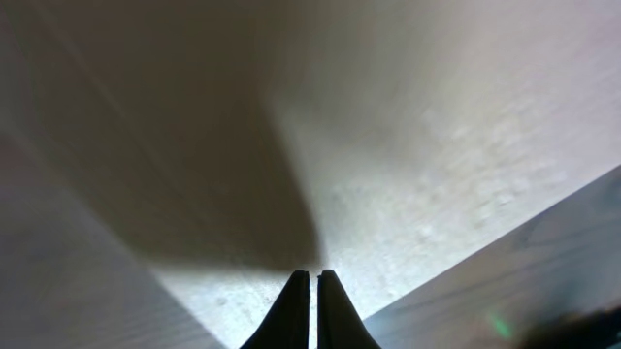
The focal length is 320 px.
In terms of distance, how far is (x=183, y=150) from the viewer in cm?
17.0

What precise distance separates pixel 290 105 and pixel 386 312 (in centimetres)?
20.4

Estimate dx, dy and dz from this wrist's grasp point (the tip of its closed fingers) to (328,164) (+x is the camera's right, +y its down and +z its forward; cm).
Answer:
(1.0, -4.0, 8.6)

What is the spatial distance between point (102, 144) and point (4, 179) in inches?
2.08

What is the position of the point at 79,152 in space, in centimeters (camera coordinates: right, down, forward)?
(-12.2, -1.2, 16.4)

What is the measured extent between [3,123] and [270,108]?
0.425 feet

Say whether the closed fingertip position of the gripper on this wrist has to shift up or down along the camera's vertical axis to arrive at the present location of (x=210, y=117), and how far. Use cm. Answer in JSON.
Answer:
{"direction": "up", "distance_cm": 6.4}

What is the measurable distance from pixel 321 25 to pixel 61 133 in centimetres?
14.3

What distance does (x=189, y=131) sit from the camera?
0.166 meters

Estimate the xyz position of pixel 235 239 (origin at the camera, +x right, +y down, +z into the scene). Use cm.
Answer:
(-4.8, 4.0, 19.5)

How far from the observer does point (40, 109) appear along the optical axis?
153 millimetres

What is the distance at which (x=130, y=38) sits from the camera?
0.487 feet

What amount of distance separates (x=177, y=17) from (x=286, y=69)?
57 millimetres

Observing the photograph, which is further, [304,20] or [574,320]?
[574,320]

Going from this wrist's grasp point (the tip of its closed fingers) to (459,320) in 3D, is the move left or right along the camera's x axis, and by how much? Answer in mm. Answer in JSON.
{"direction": "right", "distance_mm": 144}

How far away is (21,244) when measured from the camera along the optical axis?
17.6cm

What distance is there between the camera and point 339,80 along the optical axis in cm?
16.7

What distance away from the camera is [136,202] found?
178 mm

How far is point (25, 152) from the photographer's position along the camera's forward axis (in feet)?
0.522

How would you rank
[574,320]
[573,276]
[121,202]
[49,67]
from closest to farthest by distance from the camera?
[49,67], [121,202], [573,276], [574,320]

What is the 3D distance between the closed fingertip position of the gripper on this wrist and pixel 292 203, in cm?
9.5

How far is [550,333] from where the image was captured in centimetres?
35.7

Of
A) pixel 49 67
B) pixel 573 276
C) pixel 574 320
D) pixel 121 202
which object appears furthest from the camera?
pixel 574 320

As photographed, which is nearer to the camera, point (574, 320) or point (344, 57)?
point (344, 57)

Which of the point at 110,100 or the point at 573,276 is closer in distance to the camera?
the point at 110,100

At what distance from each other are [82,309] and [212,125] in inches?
5.98

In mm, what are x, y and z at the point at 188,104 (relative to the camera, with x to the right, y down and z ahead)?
(-63, -36, 161)
